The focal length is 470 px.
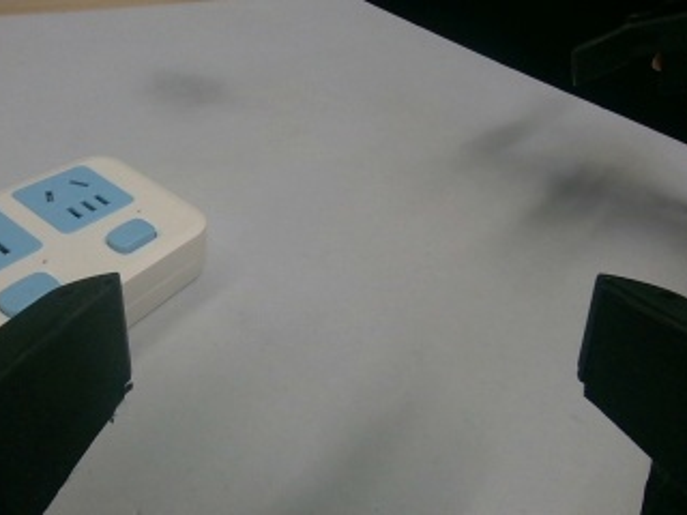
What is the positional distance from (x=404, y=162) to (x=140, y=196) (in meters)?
0.195

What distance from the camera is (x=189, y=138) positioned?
0.284 meters

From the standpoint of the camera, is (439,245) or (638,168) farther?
(638,168)

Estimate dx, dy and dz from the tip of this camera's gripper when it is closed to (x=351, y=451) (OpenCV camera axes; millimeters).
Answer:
(0, 63, 53)

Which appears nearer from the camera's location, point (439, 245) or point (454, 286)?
point (454, 286)

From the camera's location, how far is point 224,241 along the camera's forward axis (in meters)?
0.226

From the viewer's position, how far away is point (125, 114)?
283 mm

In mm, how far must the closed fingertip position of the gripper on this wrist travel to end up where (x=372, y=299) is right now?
113

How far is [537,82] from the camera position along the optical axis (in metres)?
0.550

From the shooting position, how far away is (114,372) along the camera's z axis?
7.7 centimetres

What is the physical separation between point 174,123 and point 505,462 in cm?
26.1

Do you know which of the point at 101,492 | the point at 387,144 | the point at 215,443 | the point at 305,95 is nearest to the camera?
the point at 101,492

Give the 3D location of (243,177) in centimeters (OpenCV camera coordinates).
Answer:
(-5.9, -4.7, 26.9)

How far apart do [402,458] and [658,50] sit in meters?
0.295

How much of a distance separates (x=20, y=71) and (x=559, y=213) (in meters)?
0.377

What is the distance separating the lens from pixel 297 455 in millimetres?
159

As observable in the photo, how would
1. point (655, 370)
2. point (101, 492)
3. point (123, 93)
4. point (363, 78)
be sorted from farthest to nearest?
point (363, 78)
point (123, 93)
point (101, 492)
point (655, 370)

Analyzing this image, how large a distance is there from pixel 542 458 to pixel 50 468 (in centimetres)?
17.9

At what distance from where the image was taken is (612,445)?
201 mm

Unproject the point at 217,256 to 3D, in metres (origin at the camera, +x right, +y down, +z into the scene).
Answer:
(-0.060, -0.001, 0.218)

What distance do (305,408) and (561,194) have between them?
0.905 ft

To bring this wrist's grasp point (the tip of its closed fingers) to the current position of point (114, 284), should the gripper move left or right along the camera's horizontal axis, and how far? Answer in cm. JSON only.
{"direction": "left", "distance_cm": 4.1}

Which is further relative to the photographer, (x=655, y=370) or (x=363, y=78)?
(x=363, y=78)

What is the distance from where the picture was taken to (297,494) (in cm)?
15.1

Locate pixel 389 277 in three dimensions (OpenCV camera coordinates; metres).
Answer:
(0.023, 0.010, 0.240)

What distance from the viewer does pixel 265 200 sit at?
10.17 inches

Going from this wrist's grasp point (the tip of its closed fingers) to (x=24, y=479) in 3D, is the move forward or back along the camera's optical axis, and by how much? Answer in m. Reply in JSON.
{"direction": "back", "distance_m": 0.056}
